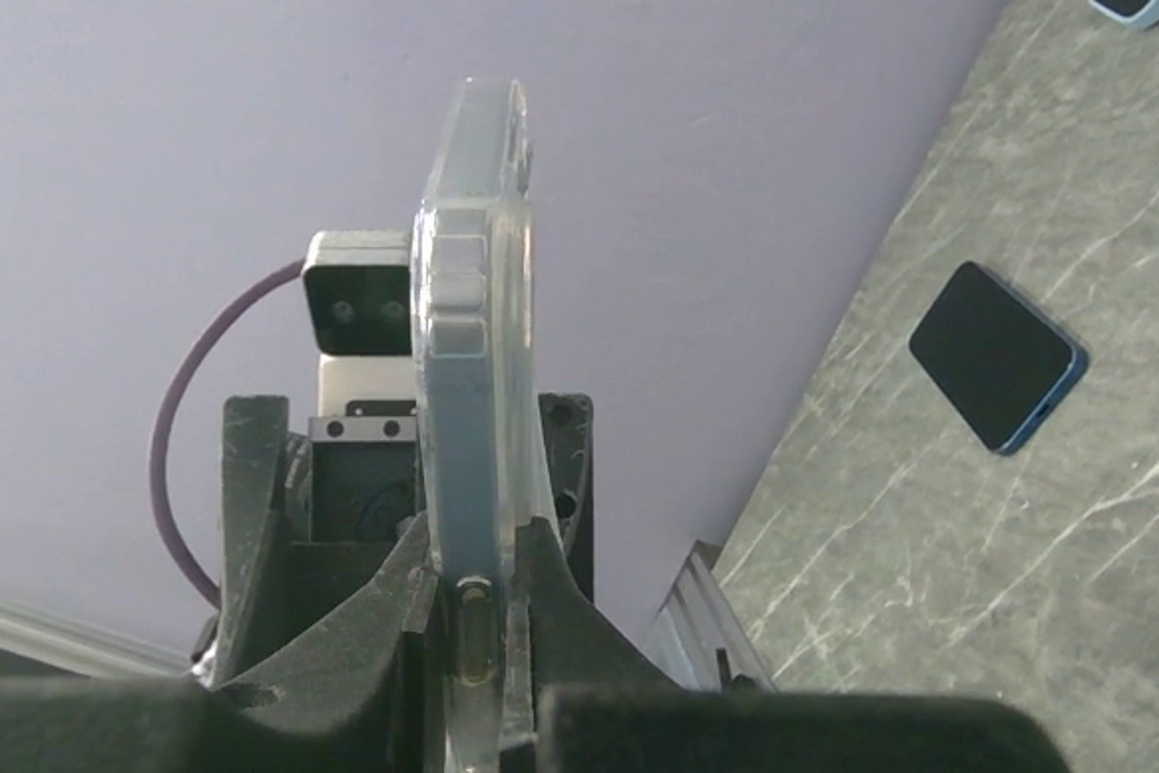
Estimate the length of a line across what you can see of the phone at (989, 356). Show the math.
Physical span ≈ 7.1 cm
Endpoints: (952, 402), (1032, 306)
Span in the image = √((1032 − 952)² + (402 − 306)²) = 125 px
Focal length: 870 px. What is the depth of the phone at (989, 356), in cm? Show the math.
Distance = focal length × physical span ÷ span in the image = 870 × 7.1 ÷ 125 = 49.4 cm
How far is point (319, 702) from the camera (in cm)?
7.1
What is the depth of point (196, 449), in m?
0.775
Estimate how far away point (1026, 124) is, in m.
0.573
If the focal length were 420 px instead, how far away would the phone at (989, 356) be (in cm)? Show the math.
Distance = focal length × physical span ÷ span in the image = 420 × 7.1 ÷ 125 = 23.9 cm
